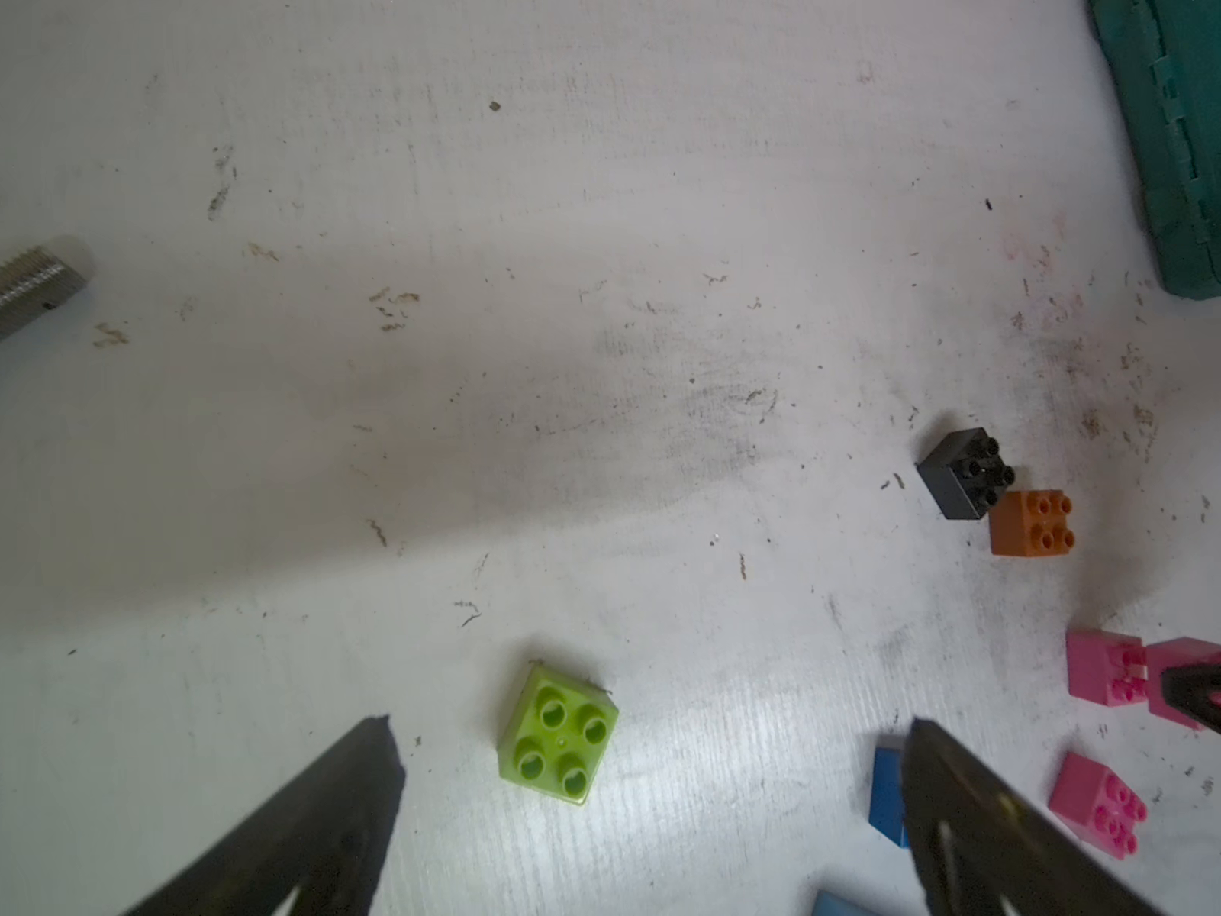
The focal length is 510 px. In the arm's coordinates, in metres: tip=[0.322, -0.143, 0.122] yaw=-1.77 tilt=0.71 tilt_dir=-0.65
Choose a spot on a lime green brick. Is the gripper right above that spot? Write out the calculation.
Lime green brick: pixel (558, 734)
Going straight down, the gripper lands at: (550, 643)
Gap right in the picture ≈ 0.001 m
Gap up in the picture ≈ -0.025 m
Picture right, in the arm's axes = (cos(yaw), sin(yaw)) = (cos(-1.77), sin(-1.77)) = (-0.198, -0.980)
Picture up, in the arm's axes = (-sin(yaw), cos(yaw)) = (0.980, -0.198)
Move = gap right · picture right + gap up · picture up = 0.001 · (-0.198, -0.980) + (-0.025) · (0.980, -0.198) = (-0.025, 0.004) m
Target = tip + move = (0.322, -0.143) + (-0.025, 0.004) = (0.297, -0.139) m
Length of the move = √((-0.025)² + 0.004²) = 0.025 m
Lined up (within 0.02 m)? 0.025 ≥ 0.02, so no
